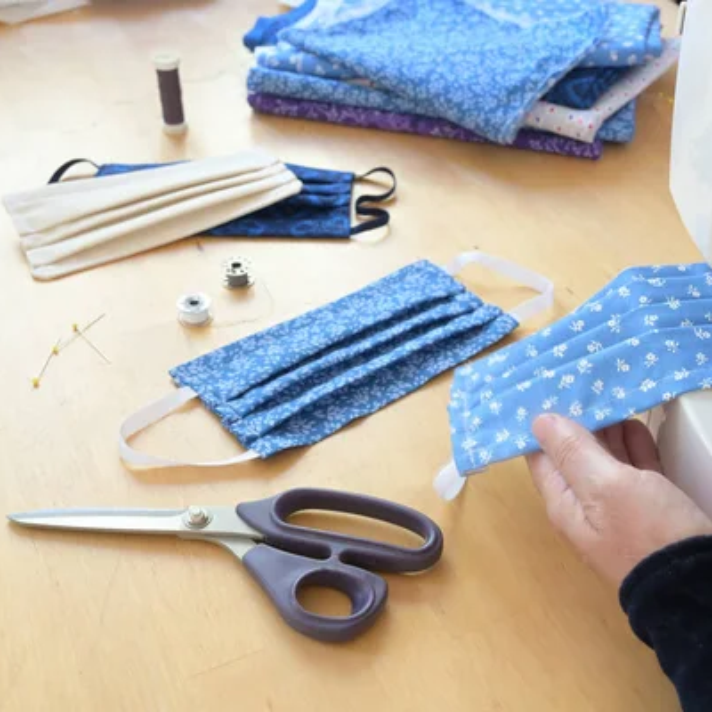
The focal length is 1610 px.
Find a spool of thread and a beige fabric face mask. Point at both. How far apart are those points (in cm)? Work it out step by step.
Spool of thread: at (169, 91), depth ~ 107.0 cm
Beige fabric face mask: at (139, 209), depth ~ 97.4 cm
Offset across the image ~ 8.7 cm
Depth offset = 107.0 - 97.4 = 9.6 cm
Straight-line distance = sqrt(offset across the image**2 + depth offset**2) = sqrt(8.7**2 + 9.6**2) = 13.0 cm
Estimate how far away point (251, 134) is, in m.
1.097
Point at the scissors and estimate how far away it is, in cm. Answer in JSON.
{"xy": [283, 549], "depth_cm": 76.8}
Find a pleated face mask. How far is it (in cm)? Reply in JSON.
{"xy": [340, 360], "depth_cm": 87.3}
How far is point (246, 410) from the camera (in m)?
0.842
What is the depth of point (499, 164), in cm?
107.9
